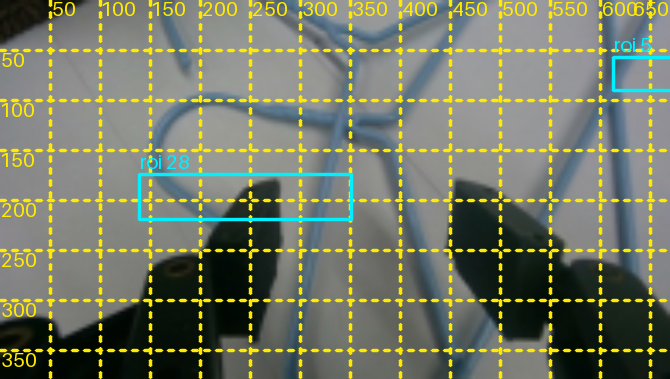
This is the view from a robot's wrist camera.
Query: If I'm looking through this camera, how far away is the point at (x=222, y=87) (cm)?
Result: 15.3 centimeters
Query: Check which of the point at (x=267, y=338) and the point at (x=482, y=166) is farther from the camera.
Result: the point at (x=482, y=166)
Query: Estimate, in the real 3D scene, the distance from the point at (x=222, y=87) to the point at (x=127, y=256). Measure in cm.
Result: 8.0 centimeters
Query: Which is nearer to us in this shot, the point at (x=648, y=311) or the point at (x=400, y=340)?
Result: the point at (x=648, y=311)
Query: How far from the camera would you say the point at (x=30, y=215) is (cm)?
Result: 13.3 centimeters
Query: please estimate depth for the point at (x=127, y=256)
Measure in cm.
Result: 13.0 centimeters
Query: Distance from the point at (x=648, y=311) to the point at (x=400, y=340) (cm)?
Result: 8.2 centimeters
